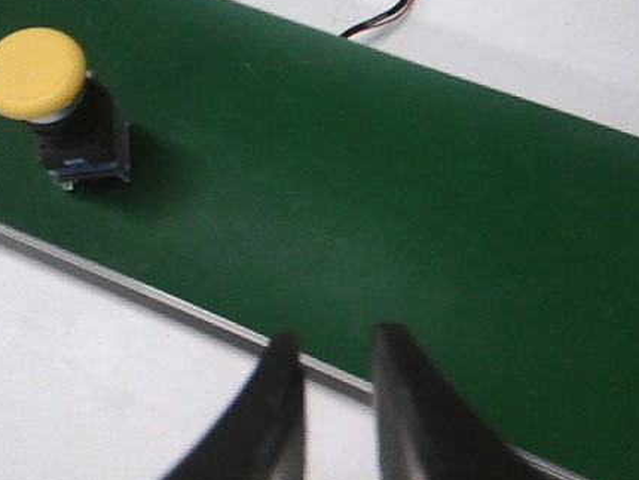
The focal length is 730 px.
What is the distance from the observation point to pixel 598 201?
312mm

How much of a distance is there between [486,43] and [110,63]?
0.213 metres

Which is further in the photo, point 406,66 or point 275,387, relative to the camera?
point 406,66

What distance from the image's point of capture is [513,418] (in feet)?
0.937

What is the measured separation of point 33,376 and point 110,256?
0.320 ft

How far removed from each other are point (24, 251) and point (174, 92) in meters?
0.125

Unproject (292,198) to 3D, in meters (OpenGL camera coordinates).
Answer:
(-0.012, 0.018, -0.320)

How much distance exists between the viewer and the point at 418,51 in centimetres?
42.1

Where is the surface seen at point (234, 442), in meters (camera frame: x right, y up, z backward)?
(-0.009, -0.022, -0.082)

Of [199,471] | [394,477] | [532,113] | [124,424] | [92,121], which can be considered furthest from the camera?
[124,424]

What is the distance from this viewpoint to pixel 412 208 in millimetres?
315

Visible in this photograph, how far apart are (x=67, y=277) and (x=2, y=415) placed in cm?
7.2

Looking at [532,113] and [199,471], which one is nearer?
[199,471]

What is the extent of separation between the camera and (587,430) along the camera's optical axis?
11.13 inches

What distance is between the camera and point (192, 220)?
0.318 metres

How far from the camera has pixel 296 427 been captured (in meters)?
0.093

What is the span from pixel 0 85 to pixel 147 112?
8.5 centimetres

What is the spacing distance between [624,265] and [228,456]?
26.1cm

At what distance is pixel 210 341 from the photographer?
37.3 cm

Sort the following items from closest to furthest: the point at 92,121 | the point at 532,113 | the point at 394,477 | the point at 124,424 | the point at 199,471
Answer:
the point at 199,471, the point at 394,477, the point at 92,121, the point at 532,113, the point at 124,424

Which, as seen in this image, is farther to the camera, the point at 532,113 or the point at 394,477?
the point at 532,113

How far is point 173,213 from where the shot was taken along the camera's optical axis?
32.0 cm

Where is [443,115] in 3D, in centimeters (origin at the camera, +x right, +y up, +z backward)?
(5.7, 5.7, -32.9)
